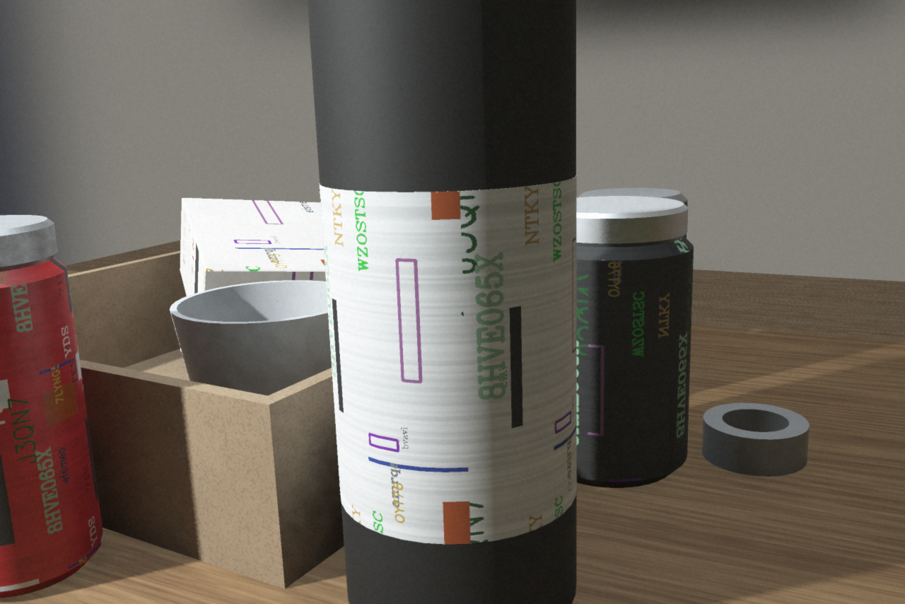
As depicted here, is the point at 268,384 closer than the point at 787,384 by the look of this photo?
Yes

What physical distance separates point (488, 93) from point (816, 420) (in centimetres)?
32.7

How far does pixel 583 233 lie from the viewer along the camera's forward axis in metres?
0.386

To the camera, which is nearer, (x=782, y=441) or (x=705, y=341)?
(x=782, y=441)

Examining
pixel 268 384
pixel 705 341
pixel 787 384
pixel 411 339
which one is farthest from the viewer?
pixel 705 341

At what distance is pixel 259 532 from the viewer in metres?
0.337

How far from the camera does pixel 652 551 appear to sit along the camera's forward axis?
355 mm

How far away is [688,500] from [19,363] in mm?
285

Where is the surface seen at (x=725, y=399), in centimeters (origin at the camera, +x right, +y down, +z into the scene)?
(16.4, 5.8, 52.5)

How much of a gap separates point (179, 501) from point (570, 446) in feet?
0.541

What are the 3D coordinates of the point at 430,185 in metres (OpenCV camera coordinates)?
(-0.007, -0.034, 0.259)

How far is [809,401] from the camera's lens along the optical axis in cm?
51.6

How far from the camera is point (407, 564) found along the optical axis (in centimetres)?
29.2

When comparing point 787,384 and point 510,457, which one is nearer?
point 510,457

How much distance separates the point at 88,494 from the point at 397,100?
212 millimetres

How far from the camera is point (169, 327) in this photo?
25.63 inches

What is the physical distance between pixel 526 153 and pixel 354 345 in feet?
0.271

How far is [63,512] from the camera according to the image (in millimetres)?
339

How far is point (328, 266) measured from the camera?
0.961ft

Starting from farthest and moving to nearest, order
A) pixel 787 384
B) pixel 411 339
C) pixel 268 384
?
pixel 787 384, pixel 268 384, pixel 411 339

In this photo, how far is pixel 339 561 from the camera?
13.98 inches

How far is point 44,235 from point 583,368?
230 millimetres

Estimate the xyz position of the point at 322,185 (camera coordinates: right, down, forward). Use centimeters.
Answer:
(-4.3, -3.8, 28.9)
